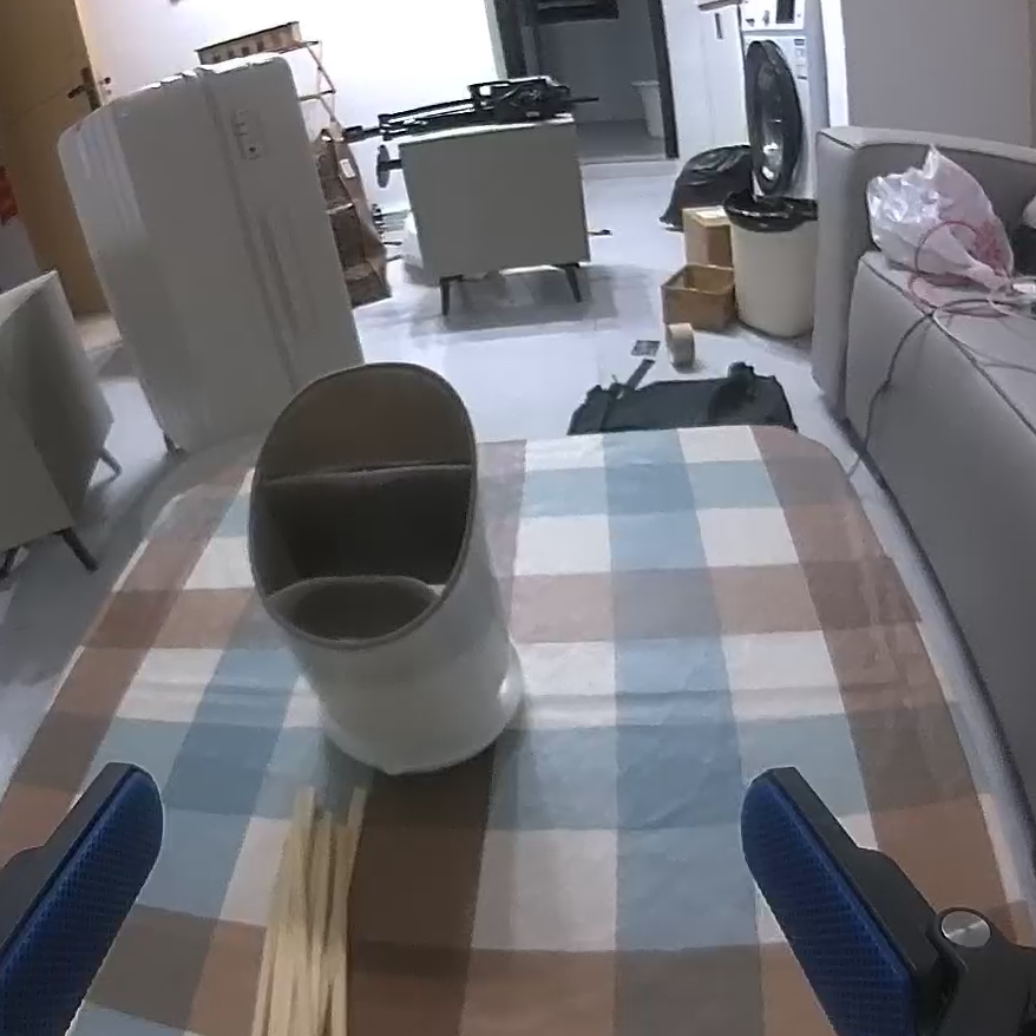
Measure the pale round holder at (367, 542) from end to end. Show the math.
Physical span ≈ 20.2 cm
Edges: (339, 373), (414, 771)
Apparent span = sqrt((414 - 339)^2 + (771 - 373)^2) = 405 px
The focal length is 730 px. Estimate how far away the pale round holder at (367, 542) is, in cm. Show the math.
Distance = focal length * physical span / apparent span = 730 * 20.2 / 405 = 36.4 cm
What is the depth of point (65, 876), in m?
0.080
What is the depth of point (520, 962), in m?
0.285
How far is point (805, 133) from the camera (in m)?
1.420
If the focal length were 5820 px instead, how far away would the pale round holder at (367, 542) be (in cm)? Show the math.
Distance = focal length * physical span / apparent span = 5820 * 20.2 / 405 = 290.3 cm
